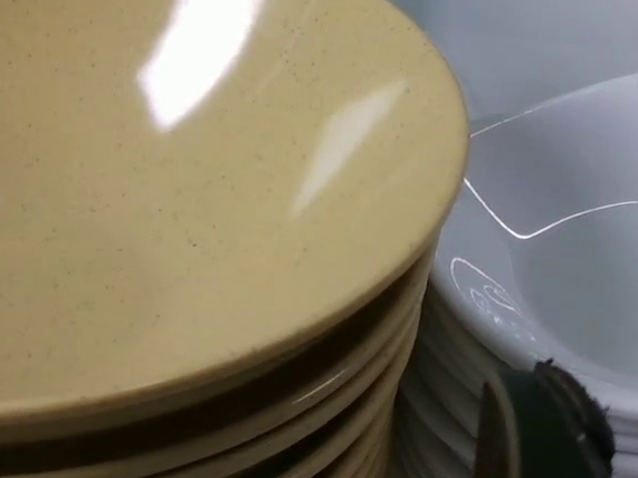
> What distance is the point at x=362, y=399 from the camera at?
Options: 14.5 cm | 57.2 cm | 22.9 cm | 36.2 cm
22.9 cm
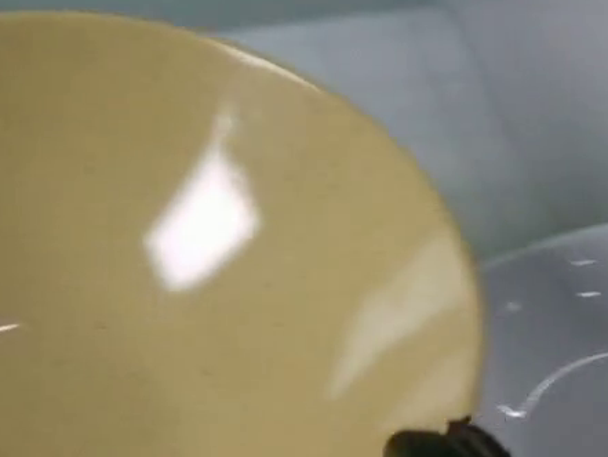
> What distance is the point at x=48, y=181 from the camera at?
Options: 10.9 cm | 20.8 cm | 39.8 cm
39.8 cm
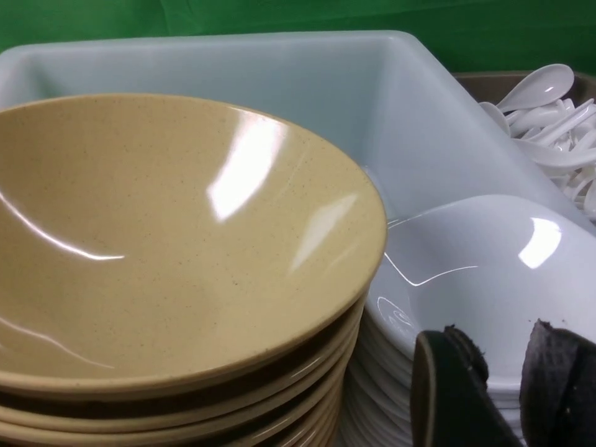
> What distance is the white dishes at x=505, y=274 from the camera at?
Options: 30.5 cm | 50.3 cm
30.5 cm
